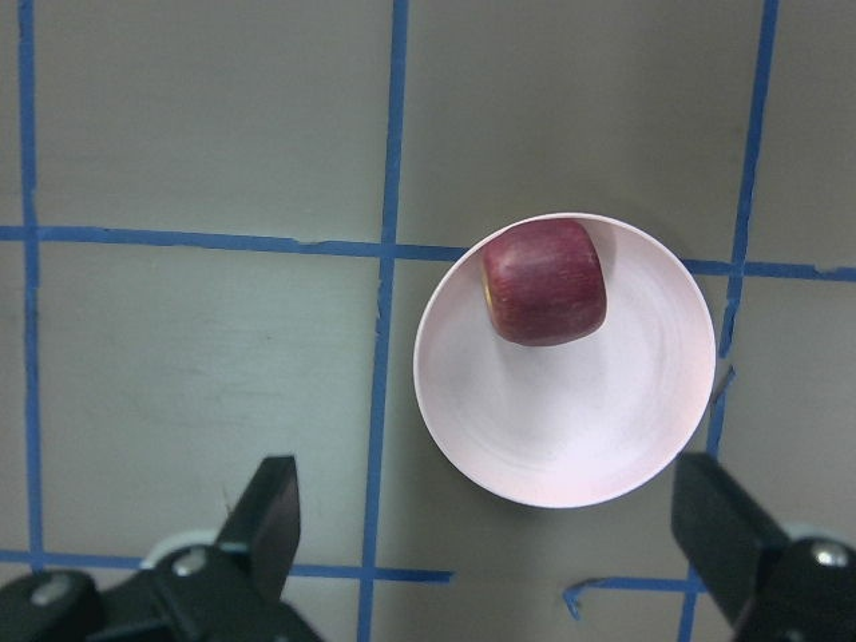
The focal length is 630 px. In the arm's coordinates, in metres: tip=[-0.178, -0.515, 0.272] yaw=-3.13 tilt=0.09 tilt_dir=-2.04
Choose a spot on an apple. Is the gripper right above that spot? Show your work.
Apple: at (545, 284)
Going straight down, the gripper lands at: (449, 327)
Offset right in the image ≈ 0.051 m
Offset up in the image ≈ 0.033 m
Image right, in the arm's axes = (cos(yaw), sin(yaw)) = (cos(-3.13), sin(-3.13)) = (-1.000, -0.012)
Image up, in the arm's axes = (-sin(yaw), cos(yaw)) = (0.012, -1.000)
Move = offset right × image right + offset up × image up = 0.051 × (-1.000, -0.012) + 0.033 × (0.012, -1.000) = (-0.051, -0.034) m
Goal = tip + move = (-0.178, -0.515) + (-0.051, -0.034) = (-0.229, -0.549) m
Distance to move = √((-0.051)² + (-0.034)²) = 0.061 m
Lined up (within 0.02 m)? 0.061 ≥ 0.02, so no
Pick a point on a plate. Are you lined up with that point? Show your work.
Plate: at (577, 430)
Going straight down, the gripper lands at: (449, 327)
Offset right in the image ≈ 0.088 m
Offset up in the image ≈ -0.075 m
Image right, in the arm's axes = (cos(yaw), sin(yaw)) = (cos(-3.13), sin(-3.13)) = (-1.000, -0.012)
Image up, in the arm's axes = (-sin(yaw), cos(yaw)) = (0.012, -1.000)
Move = offset right × image right + offset up × image up = 0.088 × (-1.000, -0.012) + (-0.075) × (0.012, -1.000) = (-0.089, 0.074) m
Goal = tip + move = (-0.178, -0.515) + (-0.089, 0.074) = (-0.267, -0.441) m
Distance to move = √((-0.089)² + 0.074²) = 0.116 m
Lined up (within 0.02 m)? 0.116 ≥ 0.02, so no
